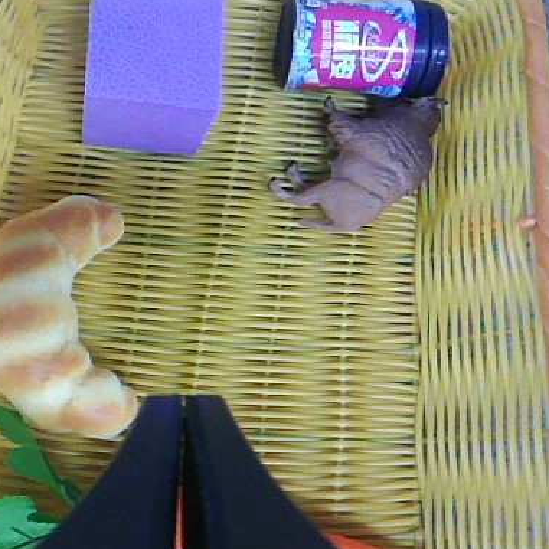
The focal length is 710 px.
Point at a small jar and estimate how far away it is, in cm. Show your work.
Pixel: (384, 46)
Opposite edges: (276, 39), (449, 51)
Apparent size = √((449 - 276)² + (51 - 39)²) = 173 px
Real size ≈ 8.5 cm
Distance from the camera = focal length · real size / apparent size = 710 · 8.5 / 173 = 34.9 cm
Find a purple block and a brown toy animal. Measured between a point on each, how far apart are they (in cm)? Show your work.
Purple block: pixel (153, 75), depth ≈ 31.4 cm
Brown toy animal: pixel (384, 150), depth ≈ 34.8 cm
Difference across the image ≈ 11.4 cm
Depth difference = 34.8 - 31.4 = 3.4 cm
Total distance = √(difference across the image² + depth difference²) = √(11.4² + 3.4²) = 11.9 cm
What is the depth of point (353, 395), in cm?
34.1
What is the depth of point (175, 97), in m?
0.313
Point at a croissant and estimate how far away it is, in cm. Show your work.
Pixel: (25, 347)
Opposite edges: (38, 211), (54, 430)
Apparent size = √((54 - 38)² + (430 - 211)²) = 220 px
Real size ≈ 9.9 cm
Distance from the camera = focal length · real size / apparent size = 710 · 9.9 / 220 = 31.9 cm
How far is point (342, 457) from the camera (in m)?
0.331
